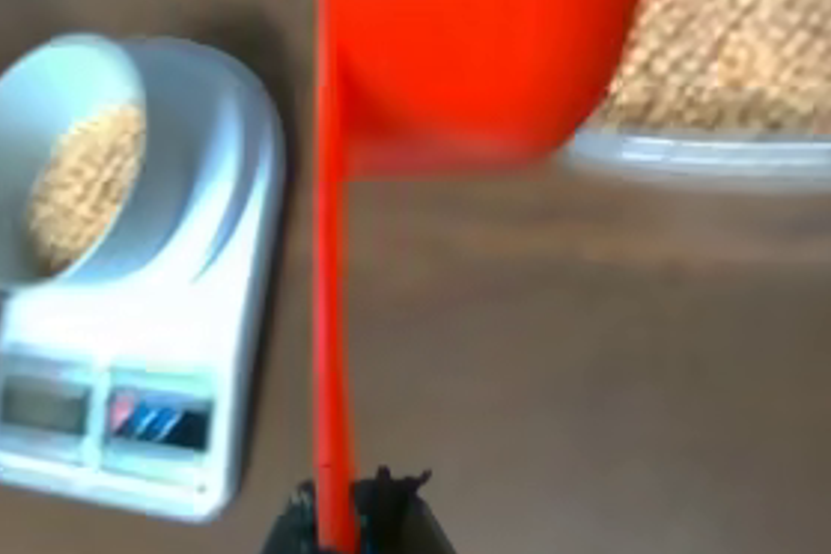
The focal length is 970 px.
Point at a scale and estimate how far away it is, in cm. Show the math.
Position in the image: (114, 406)
Edge pixels: (66, 495), (137, 39)
Size in the image = sqrt((137 - 66)^2 + (495 - 39)^2) = 461 px
Real size ≈ 22.4 cm
Distance = focal length * real size / size in the image = 970 * 22.4 / 461 = 47.1 cm
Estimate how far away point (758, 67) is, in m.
0.320
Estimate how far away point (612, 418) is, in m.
0.356
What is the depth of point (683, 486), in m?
0.337
